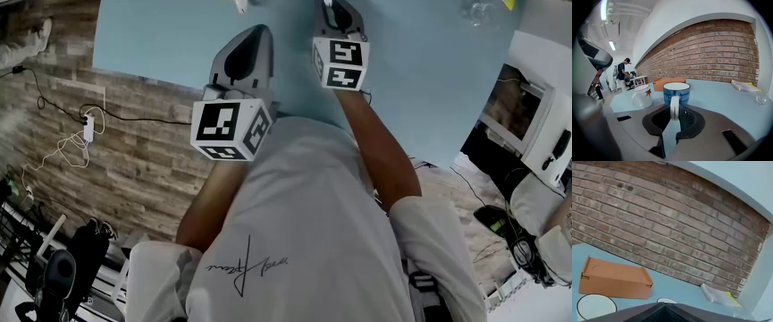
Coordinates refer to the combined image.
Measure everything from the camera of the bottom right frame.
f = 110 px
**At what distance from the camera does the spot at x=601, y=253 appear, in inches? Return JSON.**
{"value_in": 23.5}

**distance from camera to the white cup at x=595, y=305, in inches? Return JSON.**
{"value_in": 6.3}

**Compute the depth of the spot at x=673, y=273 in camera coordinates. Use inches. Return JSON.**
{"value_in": 28.2}

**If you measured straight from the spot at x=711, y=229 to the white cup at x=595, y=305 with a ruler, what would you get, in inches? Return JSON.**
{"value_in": 28.1}

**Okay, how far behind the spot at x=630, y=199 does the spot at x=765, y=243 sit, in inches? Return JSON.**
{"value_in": 4.8}

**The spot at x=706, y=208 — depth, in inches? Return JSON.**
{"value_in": 27.6}

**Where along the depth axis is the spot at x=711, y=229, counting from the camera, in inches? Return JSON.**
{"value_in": 28.3}

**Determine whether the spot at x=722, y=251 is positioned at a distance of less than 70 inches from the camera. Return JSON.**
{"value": true}

